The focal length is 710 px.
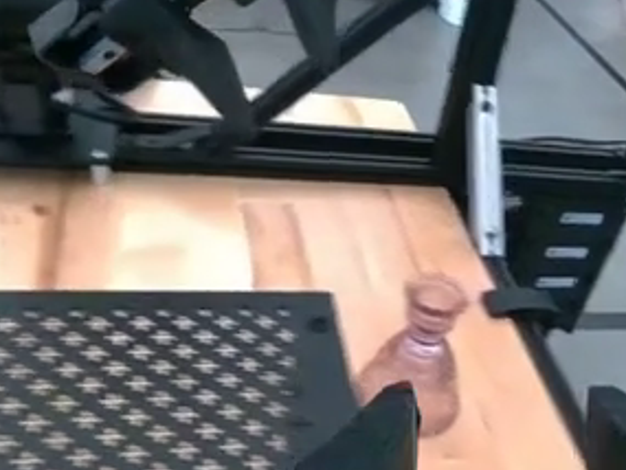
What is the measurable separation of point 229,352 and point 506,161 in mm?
495

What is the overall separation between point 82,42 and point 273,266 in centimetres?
23.7

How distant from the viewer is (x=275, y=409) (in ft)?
0.871

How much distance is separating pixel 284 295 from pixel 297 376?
0.049 metres

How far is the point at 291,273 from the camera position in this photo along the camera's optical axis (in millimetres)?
552

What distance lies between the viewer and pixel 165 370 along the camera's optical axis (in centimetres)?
27.8

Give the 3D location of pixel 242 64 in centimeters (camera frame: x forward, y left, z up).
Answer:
(292.8, 25.5, 65.6)

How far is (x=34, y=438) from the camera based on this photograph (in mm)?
247

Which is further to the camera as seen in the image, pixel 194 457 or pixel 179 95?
pixel 179 95

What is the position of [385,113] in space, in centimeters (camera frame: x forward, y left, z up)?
(78.8, -8.1, 13.2)

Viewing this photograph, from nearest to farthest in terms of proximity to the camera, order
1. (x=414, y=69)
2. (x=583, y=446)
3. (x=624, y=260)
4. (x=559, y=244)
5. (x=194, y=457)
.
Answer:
(x=194, y=457) < (x=583, y=446) < (x=559, y=244) < (x=624, y=260) < (x=414, y=69)

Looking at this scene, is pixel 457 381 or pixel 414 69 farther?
pixel 414 69

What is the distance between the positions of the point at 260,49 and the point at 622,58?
6.009 feet

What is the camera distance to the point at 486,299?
54.3 cm

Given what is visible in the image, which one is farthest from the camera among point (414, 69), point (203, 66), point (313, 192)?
point (414, 69)

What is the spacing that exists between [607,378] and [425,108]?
4.323ft

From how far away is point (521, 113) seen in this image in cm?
285.5

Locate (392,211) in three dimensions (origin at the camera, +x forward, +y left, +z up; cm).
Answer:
(64.1, -7.2, 2.0)

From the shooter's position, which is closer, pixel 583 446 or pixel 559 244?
pixel 583 446

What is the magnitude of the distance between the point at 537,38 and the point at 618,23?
2.400 feet

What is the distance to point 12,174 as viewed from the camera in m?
0.612

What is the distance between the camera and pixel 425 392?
43.3 centimetres

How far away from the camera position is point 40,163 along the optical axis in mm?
609
